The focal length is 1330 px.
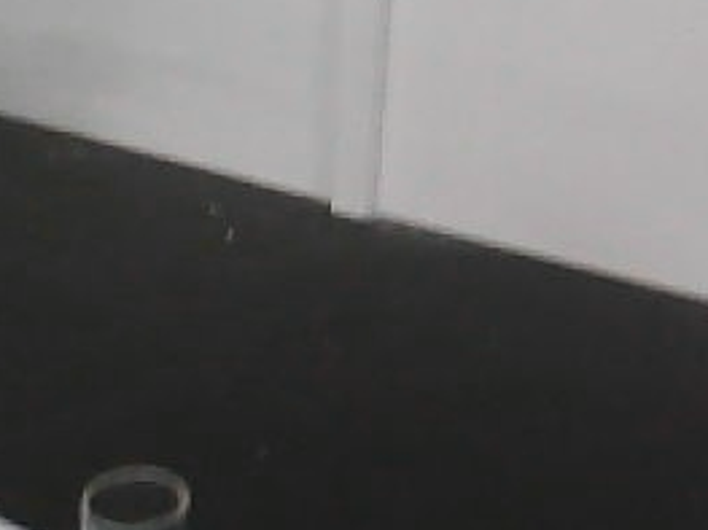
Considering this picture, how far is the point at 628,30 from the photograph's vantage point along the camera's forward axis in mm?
722

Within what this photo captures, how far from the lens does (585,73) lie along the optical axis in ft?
2.438

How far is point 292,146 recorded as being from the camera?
0.861 meters

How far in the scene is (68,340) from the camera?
2.187 feet

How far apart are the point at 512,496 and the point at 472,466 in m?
0.027

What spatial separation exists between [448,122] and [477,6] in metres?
0.074

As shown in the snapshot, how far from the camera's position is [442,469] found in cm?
57.5

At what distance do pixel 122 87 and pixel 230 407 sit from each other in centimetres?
36.1

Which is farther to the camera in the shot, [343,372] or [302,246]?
[302,246]

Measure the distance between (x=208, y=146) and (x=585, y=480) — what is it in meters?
0.414

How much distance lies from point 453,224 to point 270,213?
0.369ft

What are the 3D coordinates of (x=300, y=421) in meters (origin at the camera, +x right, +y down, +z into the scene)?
(-0.024, 0.071, 0.608)

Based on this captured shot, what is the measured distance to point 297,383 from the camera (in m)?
0.639

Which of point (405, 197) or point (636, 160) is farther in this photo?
point (405, 197)

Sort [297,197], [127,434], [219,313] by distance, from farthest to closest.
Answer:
[297,197]
[219,313]
[127,434]

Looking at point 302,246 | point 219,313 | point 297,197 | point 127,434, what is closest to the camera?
point 127,434

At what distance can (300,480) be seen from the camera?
0.562 metres

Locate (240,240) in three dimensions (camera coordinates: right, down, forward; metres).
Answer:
(-0.065, -0.014, 0.792)

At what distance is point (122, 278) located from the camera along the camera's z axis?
73.7cm

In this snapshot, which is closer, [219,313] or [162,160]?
[219,313]

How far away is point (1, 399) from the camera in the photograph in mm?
613

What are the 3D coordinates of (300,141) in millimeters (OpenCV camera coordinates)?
(-33, -78, 856)

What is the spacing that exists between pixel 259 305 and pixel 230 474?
0.542 ft
